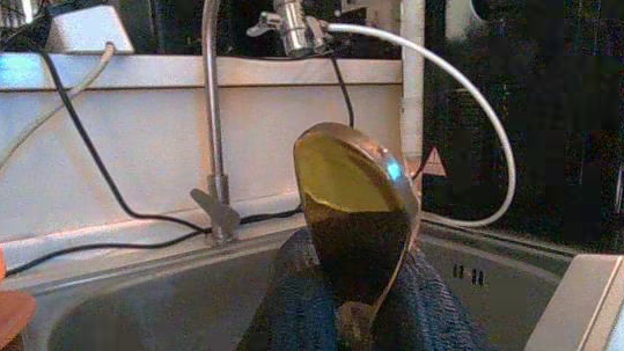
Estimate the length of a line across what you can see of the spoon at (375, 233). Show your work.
Actual span ≈ 1.8 cm
Edges: (318, 250), (418, 221)
Apparent span = √((418 − 318)² + (250 − 221)²) = 104 px
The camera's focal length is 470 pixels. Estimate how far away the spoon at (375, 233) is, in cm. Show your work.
Distance = focal length × actual span ÷ apparent span = 470 × 1.8 ÷ 104 = 8.1 cm
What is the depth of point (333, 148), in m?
0.073
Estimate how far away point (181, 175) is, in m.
0.619
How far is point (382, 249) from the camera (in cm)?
7.5
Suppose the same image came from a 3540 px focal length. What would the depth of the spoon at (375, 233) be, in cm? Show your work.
Distance = focal length × actual span ÷ apparent span = 3540 × 1.8 ÷ 104 = 61.3 cm
